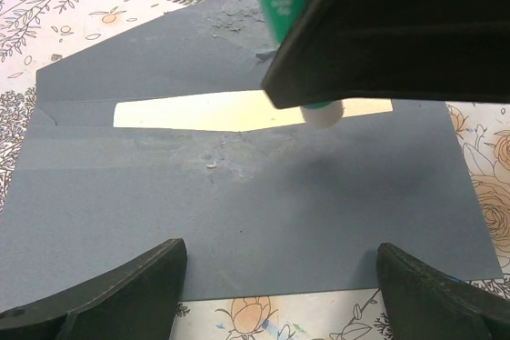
The distance separating the glue stick located at (282, 1) from the fingertips is 9.1 cm.
For the fingertips to be even with the envelope located at (282, 208), the arm must advance 2.2 cm.
